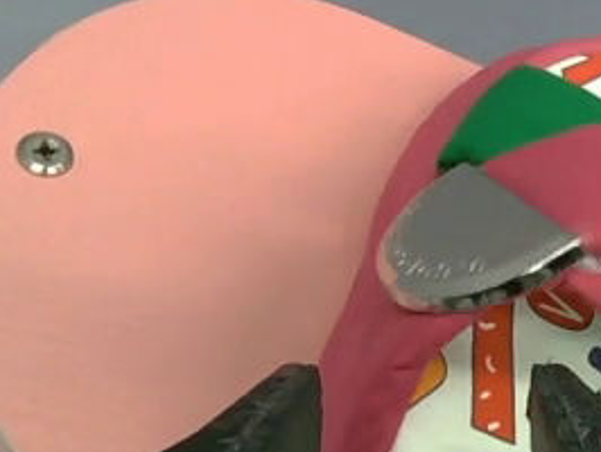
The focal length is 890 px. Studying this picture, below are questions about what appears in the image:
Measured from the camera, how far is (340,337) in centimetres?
18.6

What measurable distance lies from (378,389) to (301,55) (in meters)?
0.13

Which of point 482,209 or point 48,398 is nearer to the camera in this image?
point 482,209

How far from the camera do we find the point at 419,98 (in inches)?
10.65

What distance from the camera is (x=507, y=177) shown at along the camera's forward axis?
0.18 m

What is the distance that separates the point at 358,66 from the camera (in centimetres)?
26.9

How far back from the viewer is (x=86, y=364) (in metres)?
0.20

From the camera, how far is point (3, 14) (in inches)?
19.17

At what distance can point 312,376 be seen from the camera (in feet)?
0.46

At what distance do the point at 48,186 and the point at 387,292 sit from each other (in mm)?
91

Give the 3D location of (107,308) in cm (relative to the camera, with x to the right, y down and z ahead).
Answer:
(-4.2, 1.9, 20.9)

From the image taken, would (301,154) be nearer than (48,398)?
No

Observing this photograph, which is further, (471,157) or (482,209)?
(471,157)

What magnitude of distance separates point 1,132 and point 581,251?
0.14 m

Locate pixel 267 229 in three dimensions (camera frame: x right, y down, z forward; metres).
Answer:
(-0.008, 0.001, 0.231)

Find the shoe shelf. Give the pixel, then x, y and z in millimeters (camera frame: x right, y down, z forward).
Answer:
(181, 224), at (-28, 0, 225)

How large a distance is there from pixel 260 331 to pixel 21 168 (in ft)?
0.22

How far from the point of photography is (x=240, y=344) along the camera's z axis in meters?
0.21
